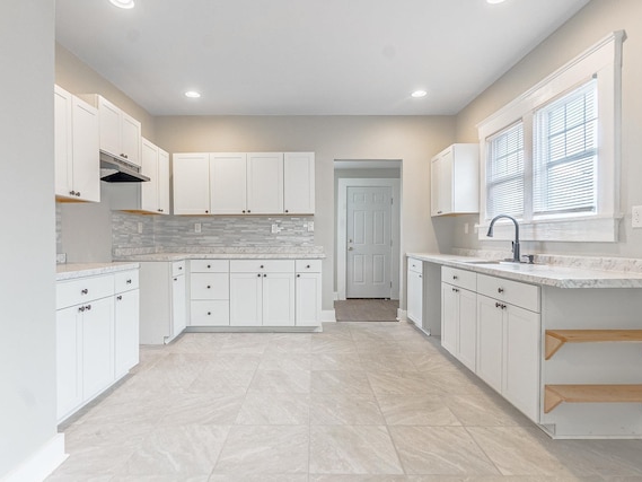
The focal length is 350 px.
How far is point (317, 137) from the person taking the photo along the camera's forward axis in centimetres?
451

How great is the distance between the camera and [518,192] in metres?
3.19

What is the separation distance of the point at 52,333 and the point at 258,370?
1537 mm

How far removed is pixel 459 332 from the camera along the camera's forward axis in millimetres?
2859

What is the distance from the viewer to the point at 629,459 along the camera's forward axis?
1726 millimetres

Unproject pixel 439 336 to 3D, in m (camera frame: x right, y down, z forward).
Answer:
(1.30, 1.05, 3.85)

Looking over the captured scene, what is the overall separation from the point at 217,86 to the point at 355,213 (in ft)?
11.4

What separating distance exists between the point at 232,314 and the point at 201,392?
1.53 meters

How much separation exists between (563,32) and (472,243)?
2.10 meters

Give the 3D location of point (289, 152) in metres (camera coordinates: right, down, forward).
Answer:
(-0.39, -1.08, 4.27)

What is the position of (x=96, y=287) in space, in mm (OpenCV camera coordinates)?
(-1473, 303, 2252)

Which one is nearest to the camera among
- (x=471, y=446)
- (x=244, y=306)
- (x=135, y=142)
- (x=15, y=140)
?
(x=15, y=140)

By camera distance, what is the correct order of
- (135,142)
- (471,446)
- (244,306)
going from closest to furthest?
(471,446), (135,142), (244,306)

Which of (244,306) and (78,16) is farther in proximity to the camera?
(244,306)

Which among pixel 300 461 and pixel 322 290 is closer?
pixel 300 461

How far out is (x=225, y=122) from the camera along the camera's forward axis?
4.47 meters

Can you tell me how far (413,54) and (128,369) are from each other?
348 cm

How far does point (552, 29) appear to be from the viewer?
2.66m

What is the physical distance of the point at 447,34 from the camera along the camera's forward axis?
2723 millimetres

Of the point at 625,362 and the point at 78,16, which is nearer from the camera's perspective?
the point at 625,362

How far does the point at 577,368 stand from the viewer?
1880mm

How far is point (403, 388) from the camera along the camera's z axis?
2.53 meters

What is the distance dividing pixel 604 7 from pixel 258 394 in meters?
3.35
